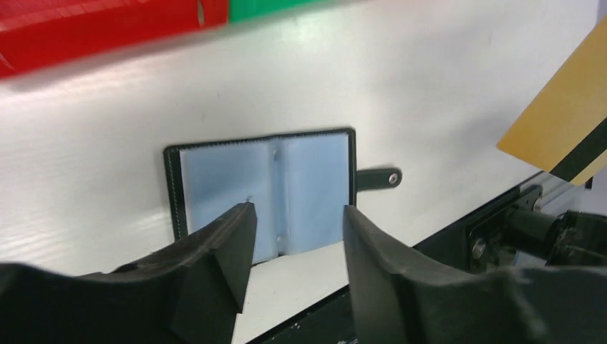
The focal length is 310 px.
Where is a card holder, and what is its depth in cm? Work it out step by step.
Location: (287, 172)
Opposite edges: (279, 135), (292, 254)
Size in pixels = sqrt((292 - 279)^2 + (254 - 135)^2) = 120 px
Physical size: about 9.9 cm
Depth = focal length * physical size / size in pixels = 310 * 9.9 / 120 = 25.6 cm
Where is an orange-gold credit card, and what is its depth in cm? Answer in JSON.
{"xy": [555, 137], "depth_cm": 16.6}
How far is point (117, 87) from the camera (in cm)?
18.1
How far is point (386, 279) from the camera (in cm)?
6.5
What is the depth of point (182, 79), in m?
0.20
